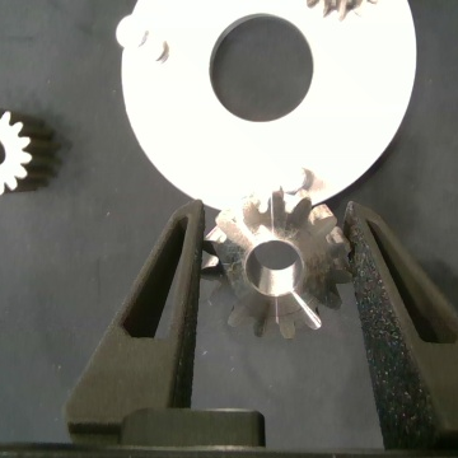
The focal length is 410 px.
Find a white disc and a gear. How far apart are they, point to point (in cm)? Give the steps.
White disc: pixel (227, 157), depth ≈ 20.0 cm
Gear: pixel (5, 152), depth ≈ 21.3 cm
Offset across the image ≈ 11.5 cm
Depth offset = 21.3 - 20.0 = 1.3 cm
Straight-line distance = √(offset across the image² + depth offset²) = √(11.5² + 1.3²) = 11.6 cm
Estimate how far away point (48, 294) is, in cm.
23.5
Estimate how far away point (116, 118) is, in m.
0.21
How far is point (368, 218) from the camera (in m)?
0.11
